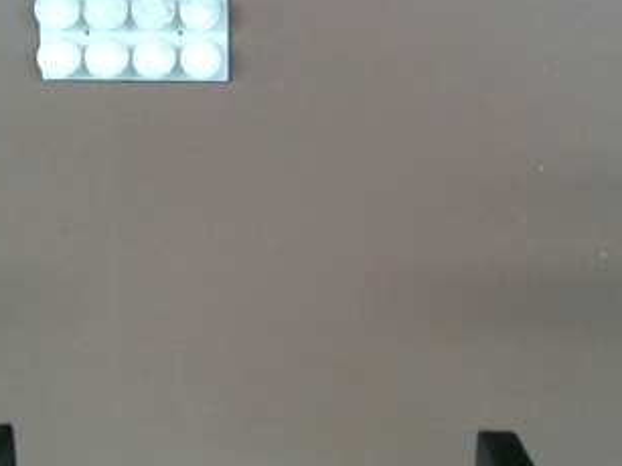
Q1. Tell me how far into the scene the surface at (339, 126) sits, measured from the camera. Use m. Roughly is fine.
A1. Maybe 0.54 metres.

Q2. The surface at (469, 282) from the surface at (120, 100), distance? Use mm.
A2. That's roughly 281 millimetres.

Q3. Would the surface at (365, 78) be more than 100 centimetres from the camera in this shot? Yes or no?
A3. No.

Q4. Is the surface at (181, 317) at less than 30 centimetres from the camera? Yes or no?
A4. No.

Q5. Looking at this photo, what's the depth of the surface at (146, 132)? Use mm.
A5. Roughly 545 millimetres from the viewpoint.

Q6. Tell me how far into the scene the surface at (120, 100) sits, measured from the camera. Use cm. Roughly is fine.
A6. I'd say 54 centimetres.

